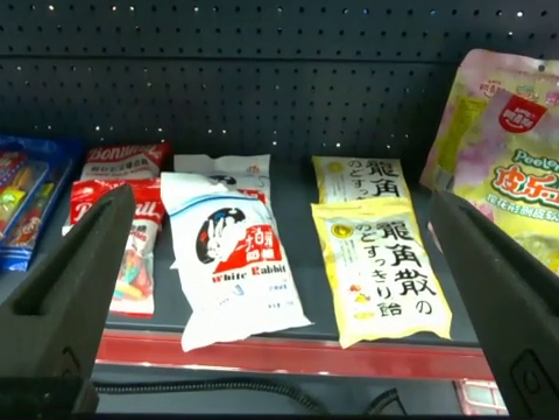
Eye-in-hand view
Prompt: what depth is the spot at pixel 196,112 at
Response: The spot at pixel 196,112 appears at a camera distance of 495 mm.

Prompt: How far into the scene is the spot at pixel 540,29, counting from the camera?
Response: The spot at pixel 540,29 sits 427 mm from the camera.

Prompt: Depth reading at the spot at pixel 104,113?
Response: From the viewpoint of this photo, the spot at pixel 104,113 is 494 mm away.

Prompt: What's the depth to the spot at pixel 468,347?
Response: From the lens, the spot at pixel 468,347 is about 387 mm away.

Prompt: What's the z-distance of the spot at pixel 516,102 from the camera?
Response: The distance between the camera and the spot at pixel 516,102 comes out to 384 mm.

Prompt: Distance of the spot at pixel 13,188 from the lens?
Response: The spot at pixel 13,188 appears at a camera distance of 449 mm.

Prompt: I need to know: is the spot at pixel 228,135 over 290 mm from the camera? (yes/no)
Response: yes

